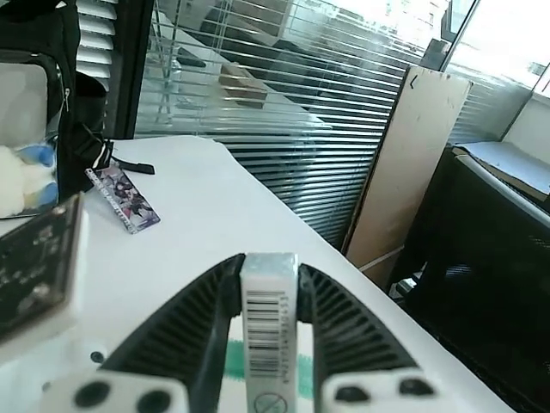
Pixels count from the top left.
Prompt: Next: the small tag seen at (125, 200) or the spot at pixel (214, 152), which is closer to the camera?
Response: The small tag seen at (125, 200)

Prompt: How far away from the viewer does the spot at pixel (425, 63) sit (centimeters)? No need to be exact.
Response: 118 cm

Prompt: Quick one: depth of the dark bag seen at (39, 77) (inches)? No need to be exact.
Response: 15 in

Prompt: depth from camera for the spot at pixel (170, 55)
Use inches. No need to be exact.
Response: 27 in

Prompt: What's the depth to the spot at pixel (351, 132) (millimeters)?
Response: 1145 mm

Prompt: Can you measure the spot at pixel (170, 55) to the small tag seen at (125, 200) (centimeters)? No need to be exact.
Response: 32 cm

